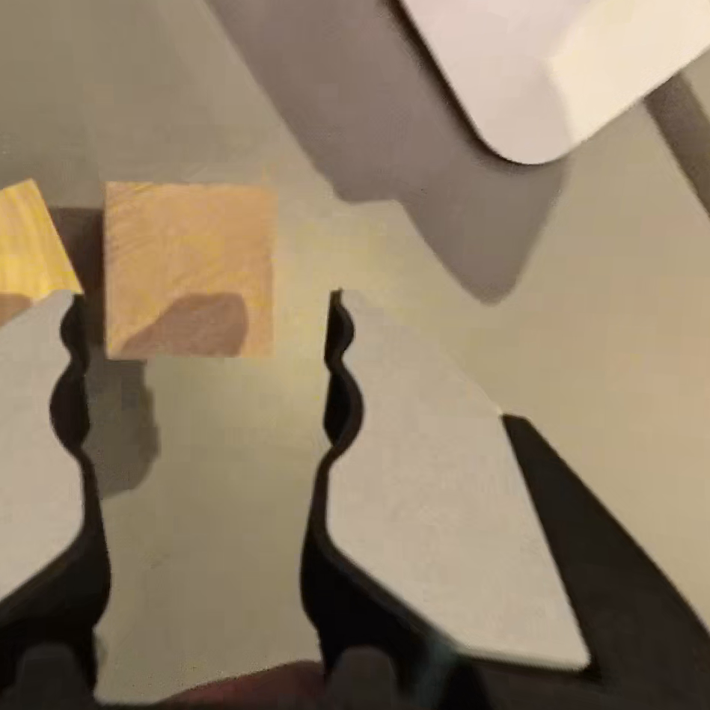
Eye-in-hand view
nearer the camera? the biggest plain wood cube at 188,268 or the point at 95,405
=> The biggest plain wood cube at 188,268.
What's the range from the camera to the point at 482,570? Round it.
=> 0.07 meters.
Please compare the point at 568,308 and the point at 159,358 and say which is nearer to the camera.
=> The point at 159,358.
Is the point at 215,607 further back in the scene than the point at 453,377? Return a boolean.
=> True
